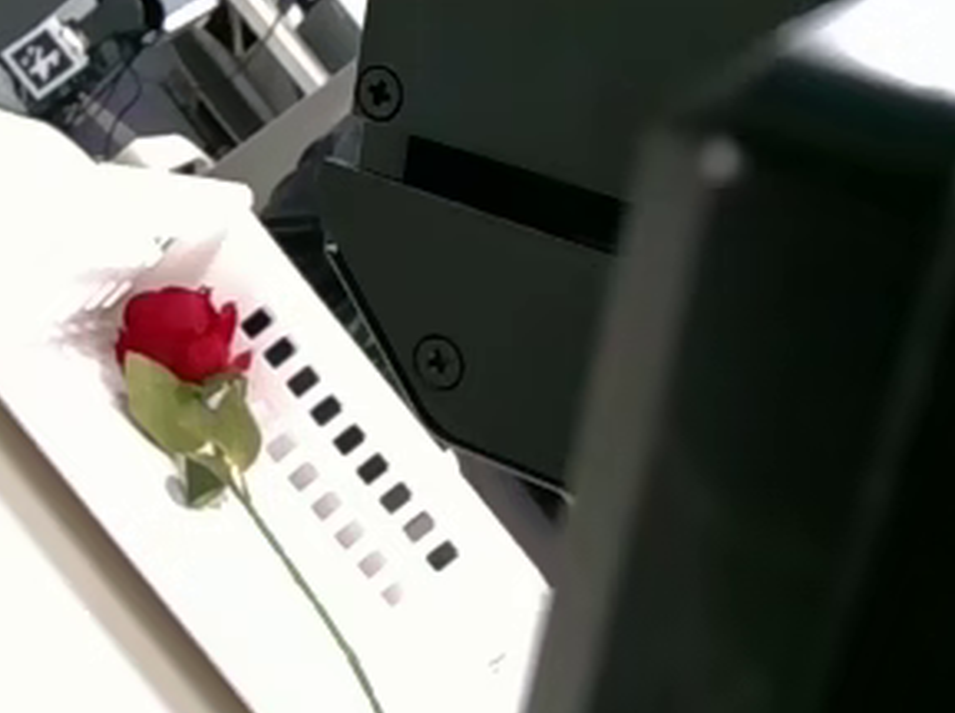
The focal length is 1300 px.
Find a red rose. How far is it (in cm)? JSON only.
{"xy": [186, 335], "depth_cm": 76.8}
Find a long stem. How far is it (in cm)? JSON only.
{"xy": [242, 486], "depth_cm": 80.0}
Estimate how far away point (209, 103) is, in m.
3.72
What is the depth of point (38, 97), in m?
1.89
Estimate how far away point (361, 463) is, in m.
0.86
